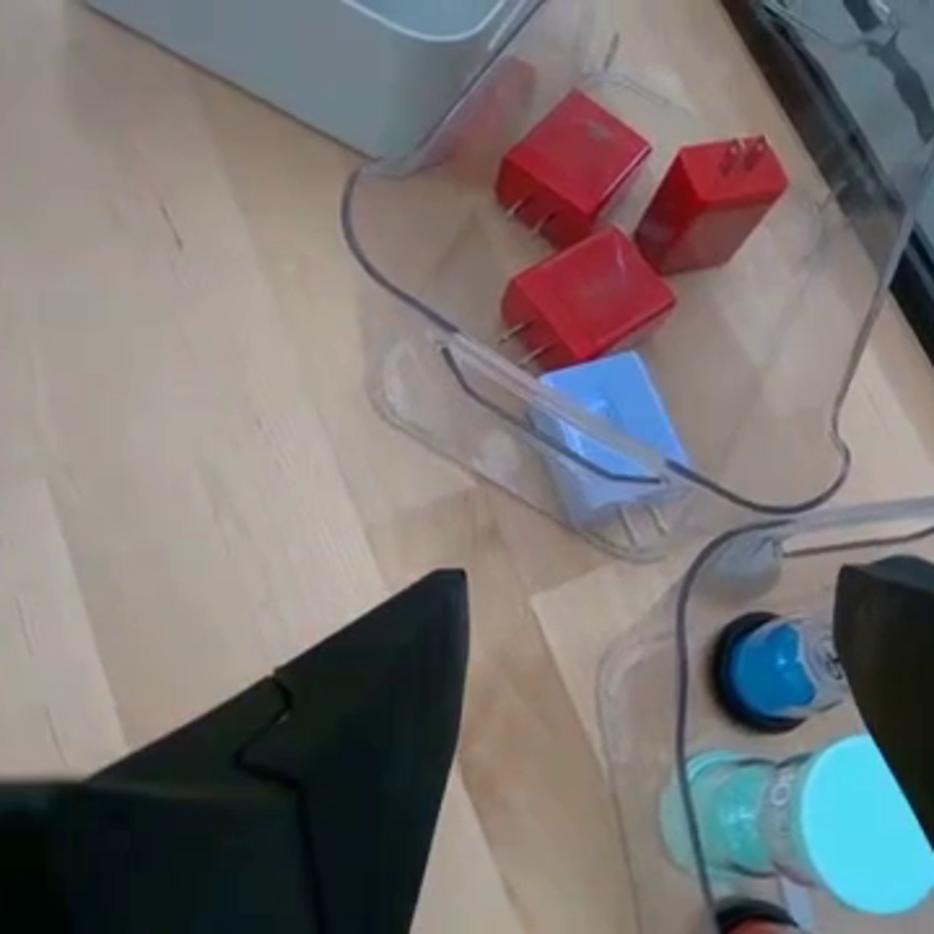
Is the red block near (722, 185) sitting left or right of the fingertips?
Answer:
Right.
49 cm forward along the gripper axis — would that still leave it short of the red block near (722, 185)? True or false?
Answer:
False.
